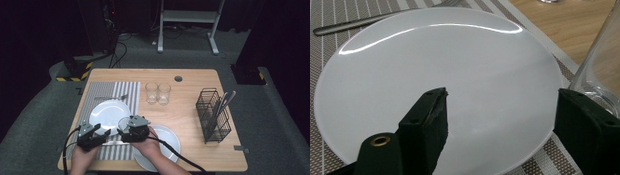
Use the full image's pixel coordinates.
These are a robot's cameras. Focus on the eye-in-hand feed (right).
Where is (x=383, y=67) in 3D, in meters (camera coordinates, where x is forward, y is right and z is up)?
(0.197, -0.076, 0.019)

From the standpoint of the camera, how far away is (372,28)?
21.6 centimetres

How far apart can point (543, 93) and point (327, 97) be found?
171mm

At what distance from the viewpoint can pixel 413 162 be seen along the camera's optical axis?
6.8 cm

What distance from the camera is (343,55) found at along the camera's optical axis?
0.625 ft

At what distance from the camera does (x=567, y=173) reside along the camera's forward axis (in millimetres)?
137

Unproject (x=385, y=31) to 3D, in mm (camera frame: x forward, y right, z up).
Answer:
(221, -83, 59)

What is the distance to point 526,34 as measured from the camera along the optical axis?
0.706 feet

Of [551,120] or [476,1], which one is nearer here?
[551,120]

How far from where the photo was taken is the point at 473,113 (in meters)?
0.17

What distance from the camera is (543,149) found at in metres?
0.15

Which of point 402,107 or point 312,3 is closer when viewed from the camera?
point 402,107

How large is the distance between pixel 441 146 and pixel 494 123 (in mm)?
81

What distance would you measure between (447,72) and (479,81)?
3.2 cm

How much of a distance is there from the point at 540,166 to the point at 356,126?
5.33 inches

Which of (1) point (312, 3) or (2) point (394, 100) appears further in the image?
(1) point (312, 3)

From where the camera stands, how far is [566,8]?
0.952 ft
